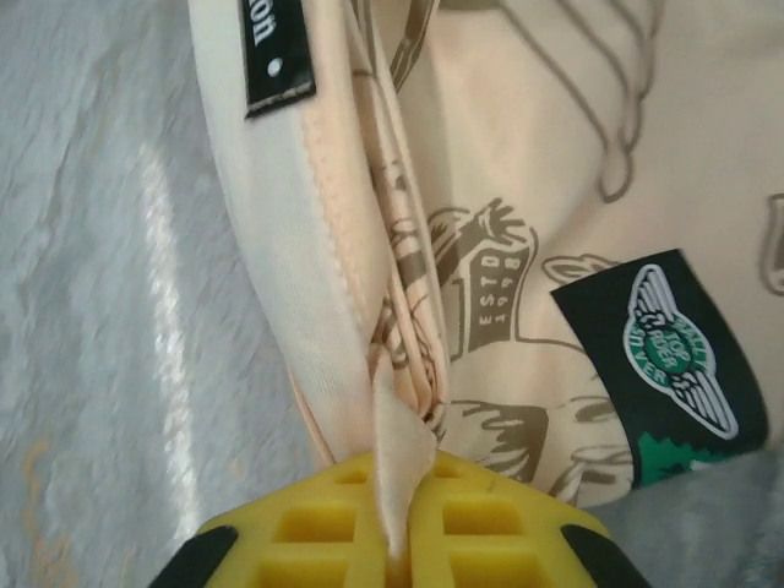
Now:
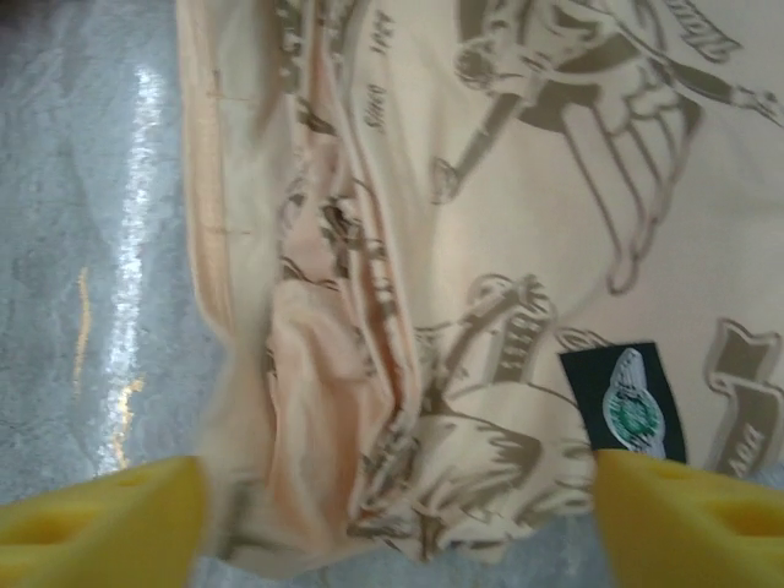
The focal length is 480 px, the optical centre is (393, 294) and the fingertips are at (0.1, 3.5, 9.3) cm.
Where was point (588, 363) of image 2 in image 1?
[592, 294]
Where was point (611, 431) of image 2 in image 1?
[641, 376]
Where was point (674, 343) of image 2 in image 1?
[706, 244]
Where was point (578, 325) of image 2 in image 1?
[570, 249]
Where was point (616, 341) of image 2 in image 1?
[625, 258]
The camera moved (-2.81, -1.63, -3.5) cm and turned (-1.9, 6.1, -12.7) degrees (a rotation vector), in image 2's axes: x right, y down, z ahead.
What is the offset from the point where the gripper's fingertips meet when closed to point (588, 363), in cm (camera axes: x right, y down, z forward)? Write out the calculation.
In image 1: (592, 294)
Lens distortion: small
Corrected for the turn = (592, 294) rotated by (1.9, -6.1, 12.7) degrees = (532, 315)
Parallax in x = 532 - 588 = -56 px
Pixels from centre = 532 - 393 = 139 px
Depth = (focal length * move right - pixels from centre * move ahead) / parallax = (480 * (-2.81) - 139 * (-3.5)) / (-56) = (-1348.8 - (-486.5)) / (-56) = -862.3 / (-56) = 15.4 cm
Right of the camera = (x - centre x) * depth / focal length = (588 - 393) * 15.4 / 480 = 6.3 cm
Down from the camera = (y - centre y) * depth / focal length = (363 - 294) * 15.4 / 480 = 2.2 cm
From the fingertips = (right, down, depth) - fingertips = (6.3, 2.2, 15.4) - (0.1, 3.5, 9.3) = (6.2, -1.3, 6.1) cm
Between the fingers? no
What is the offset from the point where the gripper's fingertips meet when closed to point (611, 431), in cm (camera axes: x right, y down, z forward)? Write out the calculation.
In image 1: (641, 376)
Lens distortion: small
Corrected for the turn = (641, 376) rotated by (1.9, -6.1, 12.7) degrees = (558, 401)
Parallax in x = 558 - 611 = -53 px
Pixels from centre = 558 - 393 = 165 px
Depth = (focal length * move right - pixels from centre * move ahead) / parallax = (480 * (-2.81) - 165 * (-3.5)) / (-53) = (-1348.8 - (-577.5)) / (-53) = -771.3 / (-53) = 14.6 cm
Right of the camera = (x - centre x) * depth / focal length = (611 - 393) * 14.6 / 480 = 6.6 cm
Down from the camera = (y - centre y) * depth / focal length = (431 - 294) * 14.6 / 480 = 4.2 cm
From the fingertips = (right, down, depth) - fingertips = (6.6, 4.2, 14.6) - (0.1, 3.5, 9.3) = (6.5, 0.7, 5.3) cm
Between the fingers? no
